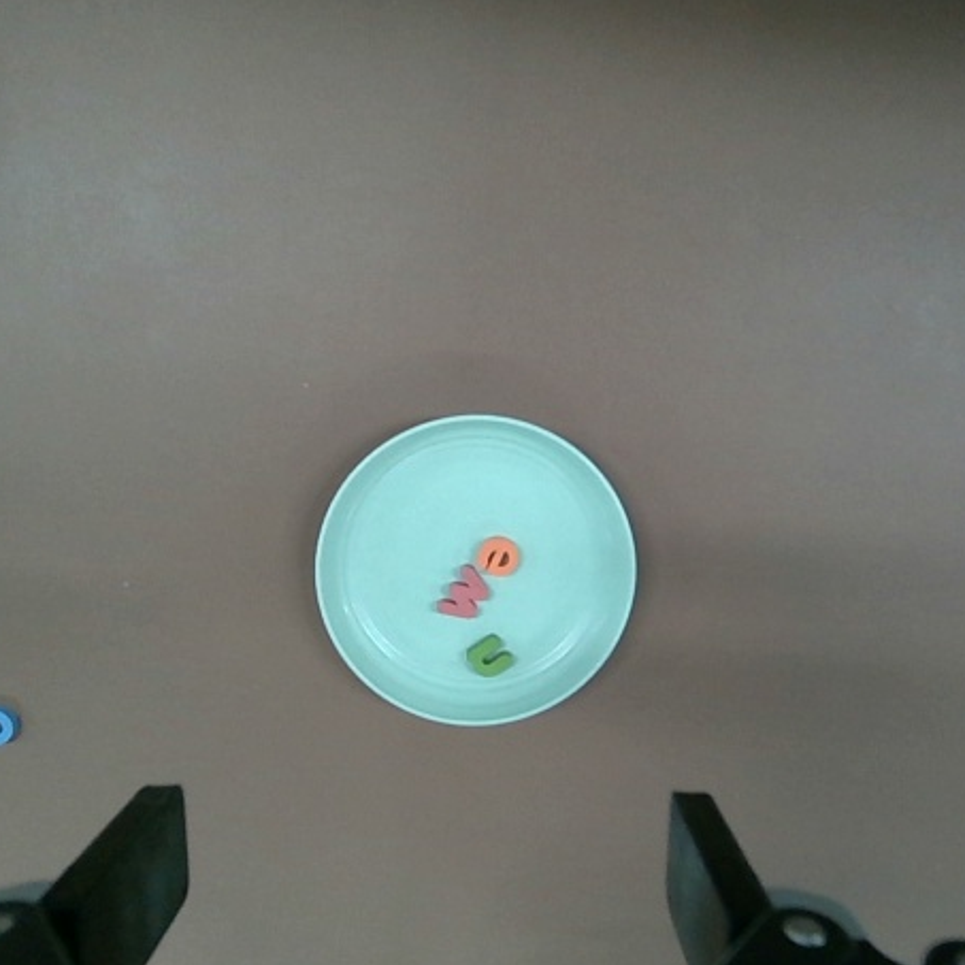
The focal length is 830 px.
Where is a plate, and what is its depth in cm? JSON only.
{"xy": [456, 484], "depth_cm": 51.9}
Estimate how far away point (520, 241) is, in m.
0.501
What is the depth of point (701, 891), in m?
0.125
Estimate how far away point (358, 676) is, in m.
0.535
